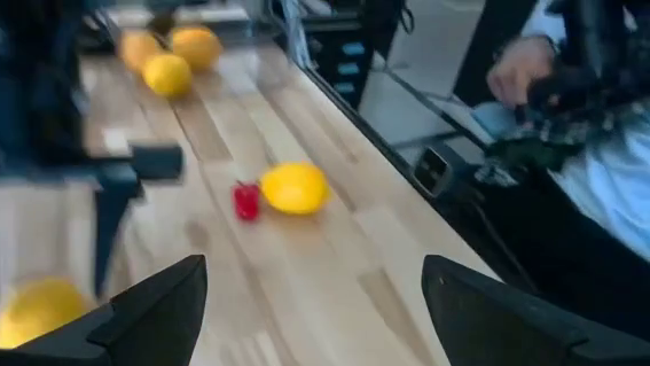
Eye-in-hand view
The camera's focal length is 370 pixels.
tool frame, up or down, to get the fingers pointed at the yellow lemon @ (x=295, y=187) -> Down.
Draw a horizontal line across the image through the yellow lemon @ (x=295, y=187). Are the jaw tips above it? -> No.
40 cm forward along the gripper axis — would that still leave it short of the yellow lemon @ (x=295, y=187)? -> No.
